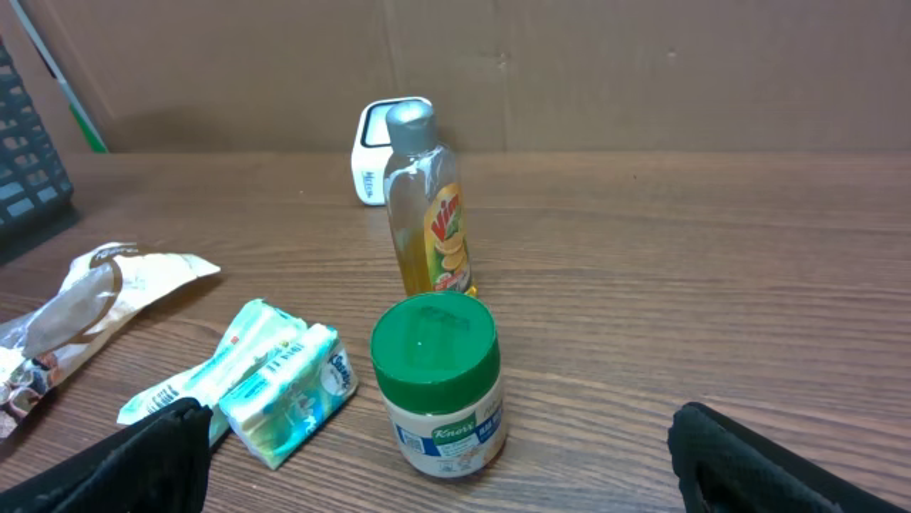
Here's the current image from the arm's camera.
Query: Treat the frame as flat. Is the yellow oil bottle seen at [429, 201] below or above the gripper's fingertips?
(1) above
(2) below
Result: 1
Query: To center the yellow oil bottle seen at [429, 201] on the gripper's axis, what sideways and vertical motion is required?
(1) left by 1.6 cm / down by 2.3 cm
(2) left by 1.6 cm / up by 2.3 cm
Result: 1
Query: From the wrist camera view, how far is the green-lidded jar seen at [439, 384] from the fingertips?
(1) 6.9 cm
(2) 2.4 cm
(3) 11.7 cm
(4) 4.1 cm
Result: 3
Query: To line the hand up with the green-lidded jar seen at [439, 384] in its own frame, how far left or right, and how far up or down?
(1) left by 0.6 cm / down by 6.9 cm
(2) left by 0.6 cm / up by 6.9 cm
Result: 1
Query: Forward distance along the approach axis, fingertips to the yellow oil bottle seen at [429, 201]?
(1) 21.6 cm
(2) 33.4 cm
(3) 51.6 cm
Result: 1
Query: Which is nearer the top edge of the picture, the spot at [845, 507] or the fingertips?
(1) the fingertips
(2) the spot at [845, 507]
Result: 1
